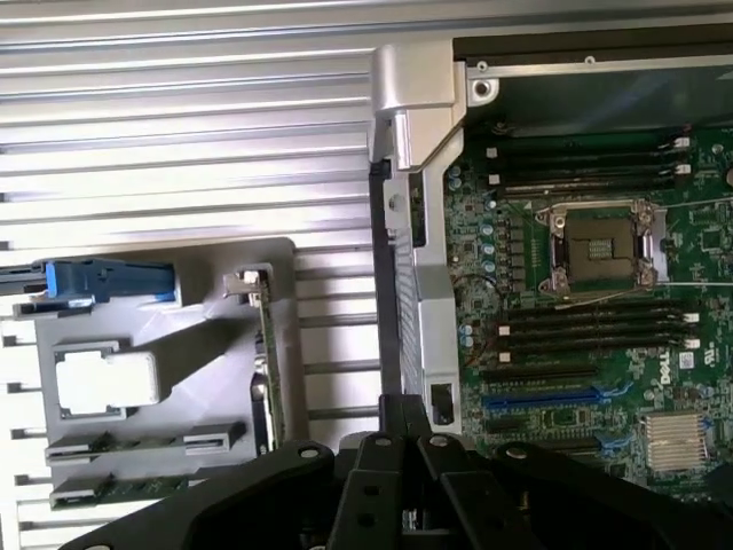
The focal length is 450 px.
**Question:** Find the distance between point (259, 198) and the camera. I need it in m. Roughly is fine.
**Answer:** That's 0.37 meters.

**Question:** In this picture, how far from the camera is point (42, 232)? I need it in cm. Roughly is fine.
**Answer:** Close to 37 centimeters.

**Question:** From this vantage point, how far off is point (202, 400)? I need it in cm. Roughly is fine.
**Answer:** That's 37 centimeters.

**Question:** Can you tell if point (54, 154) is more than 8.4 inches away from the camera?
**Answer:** Yes.

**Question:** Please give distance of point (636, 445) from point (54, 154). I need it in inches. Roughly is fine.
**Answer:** That's roughly 21 inches.

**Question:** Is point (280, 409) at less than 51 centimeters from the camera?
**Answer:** Yes.

